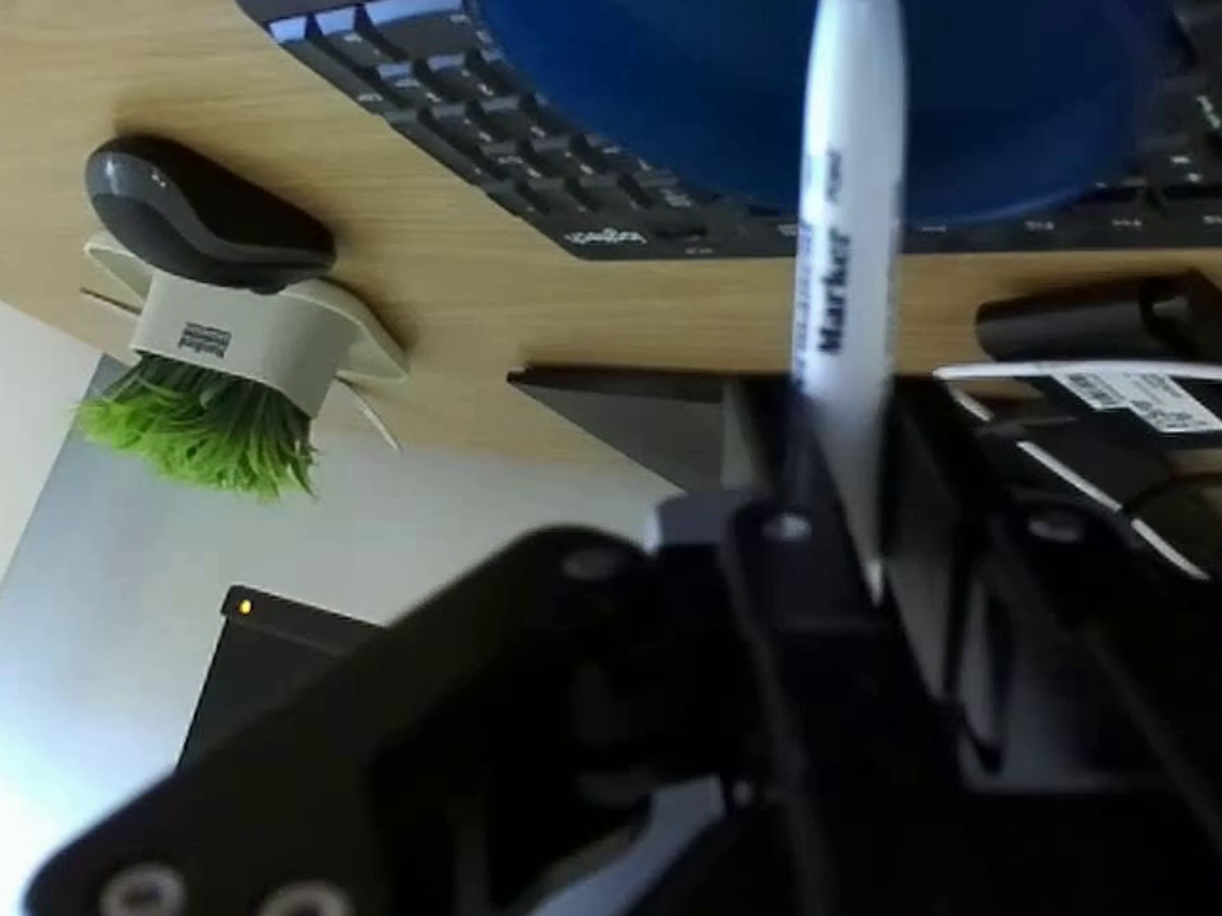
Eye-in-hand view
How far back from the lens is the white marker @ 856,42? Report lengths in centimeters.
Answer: 15.1 centimeters
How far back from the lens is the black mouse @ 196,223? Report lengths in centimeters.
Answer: 51.0 centimeters
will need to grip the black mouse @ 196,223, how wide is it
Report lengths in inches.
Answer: 1.8 inches
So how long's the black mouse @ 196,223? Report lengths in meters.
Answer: 0.089 meters
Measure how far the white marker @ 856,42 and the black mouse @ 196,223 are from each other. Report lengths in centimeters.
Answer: 40.0 centimeters
